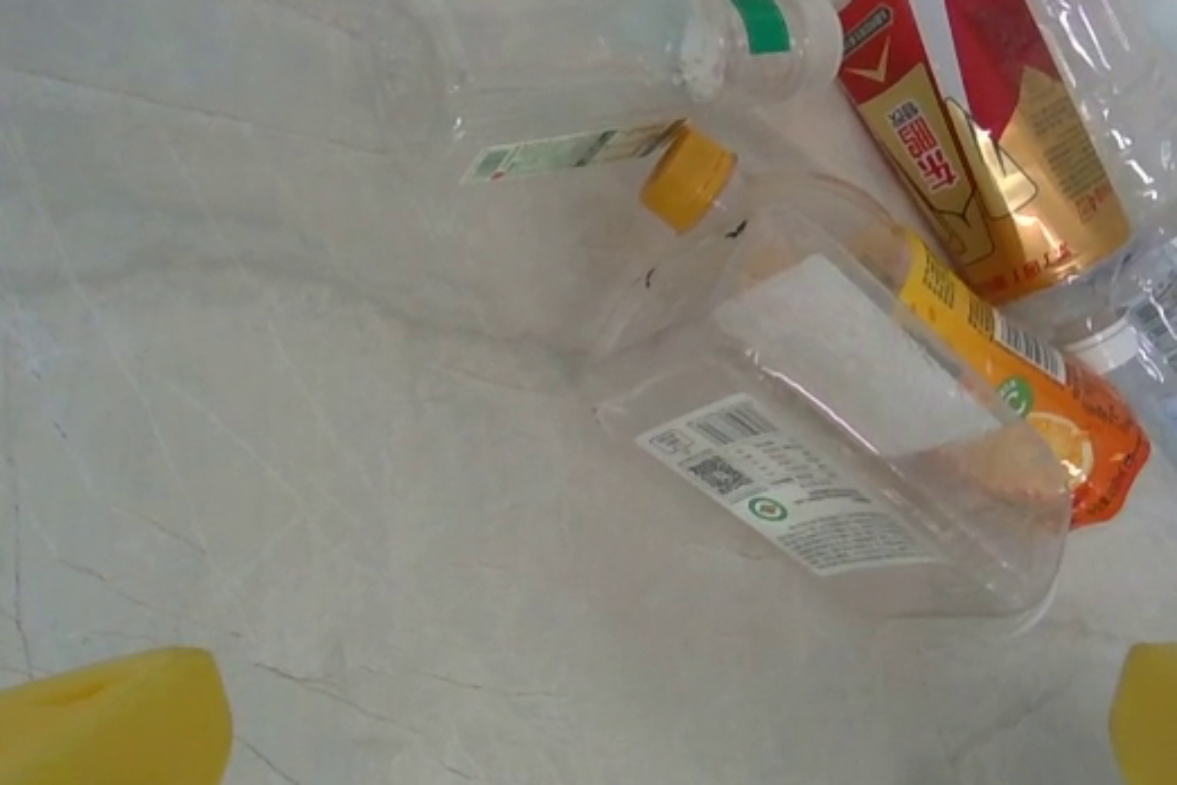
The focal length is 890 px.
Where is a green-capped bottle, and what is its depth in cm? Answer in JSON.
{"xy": [587, 64], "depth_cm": 25.4}
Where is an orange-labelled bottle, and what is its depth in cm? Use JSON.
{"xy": [1099, 452], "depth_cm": 30.9}
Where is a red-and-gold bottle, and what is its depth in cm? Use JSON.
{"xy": [968, 109], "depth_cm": 32.9}
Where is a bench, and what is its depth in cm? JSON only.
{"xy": [226, 382], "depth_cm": 24.5}
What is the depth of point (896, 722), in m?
0.319
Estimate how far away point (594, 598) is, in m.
0.278
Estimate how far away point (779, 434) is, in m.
0.235
